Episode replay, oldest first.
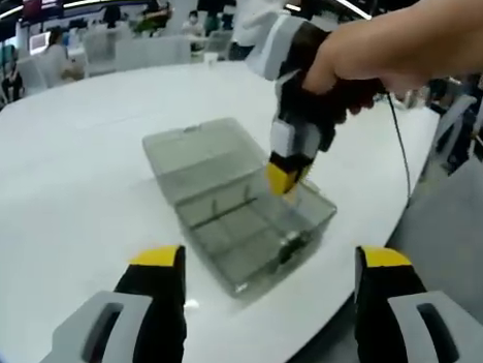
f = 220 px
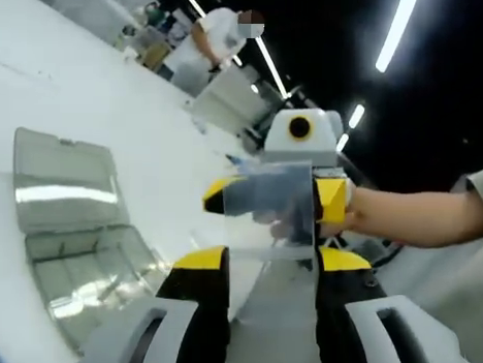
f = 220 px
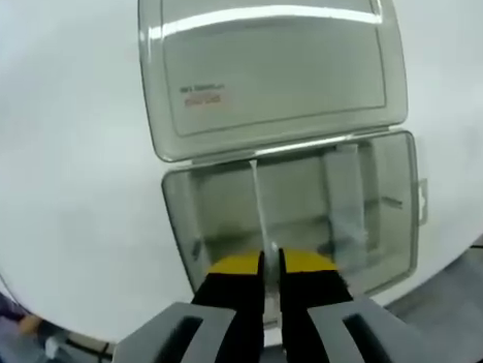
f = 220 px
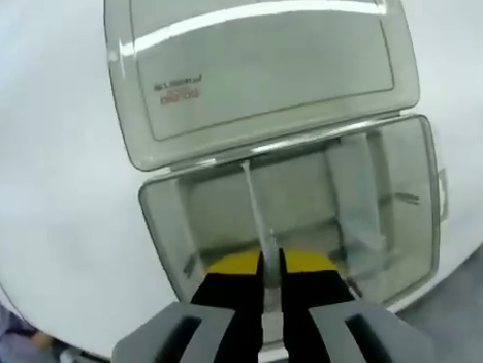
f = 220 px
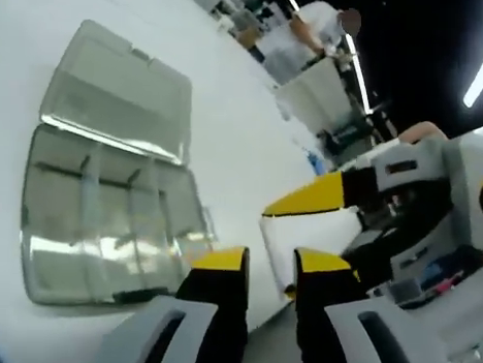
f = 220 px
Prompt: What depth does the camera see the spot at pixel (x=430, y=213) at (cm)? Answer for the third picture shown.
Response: about 17.2cm

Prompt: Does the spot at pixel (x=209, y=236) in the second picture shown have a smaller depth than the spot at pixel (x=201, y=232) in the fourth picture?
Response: no

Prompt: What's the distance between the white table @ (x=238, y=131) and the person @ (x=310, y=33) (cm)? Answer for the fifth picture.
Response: about 113.1cm

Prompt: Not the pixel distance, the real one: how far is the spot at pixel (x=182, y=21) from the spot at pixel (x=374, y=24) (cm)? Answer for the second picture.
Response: about 340.1cm

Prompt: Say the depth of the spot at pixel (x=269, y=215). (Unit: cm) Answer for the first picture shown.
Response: about 30.3cm

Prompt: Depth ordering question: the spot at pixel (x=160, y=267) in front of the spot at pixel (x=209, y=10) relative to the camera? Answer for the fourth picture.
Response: no

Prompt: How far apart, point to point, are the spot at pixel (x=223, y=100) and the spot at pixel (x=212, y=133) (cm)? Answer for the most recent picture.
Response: about 15.5cm

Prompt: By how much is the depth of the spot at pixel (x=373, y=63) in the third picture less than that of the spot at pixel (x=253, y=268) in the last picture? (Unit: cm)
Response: 19.7cm

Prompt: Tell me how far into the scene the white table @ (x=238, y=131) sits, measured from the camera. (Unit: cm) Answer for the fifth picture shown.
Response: about 49.6cm

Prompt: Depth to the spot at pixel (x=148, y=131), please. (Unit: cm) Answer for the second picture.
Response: about 60.9cm

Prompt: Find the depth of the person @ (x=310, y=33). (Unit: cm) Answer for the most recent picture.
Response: about 112.7cm

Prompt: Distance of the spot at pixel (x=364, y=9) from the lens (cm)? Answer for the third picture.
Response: about 9.4cm

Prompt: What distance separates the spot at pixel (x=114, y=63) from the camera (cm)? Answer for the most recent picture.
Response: about 17.4cm

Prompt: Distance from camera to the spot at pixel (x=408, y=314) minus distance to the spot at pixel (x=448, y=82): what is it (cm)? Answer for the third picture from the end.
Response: about 3.4cm

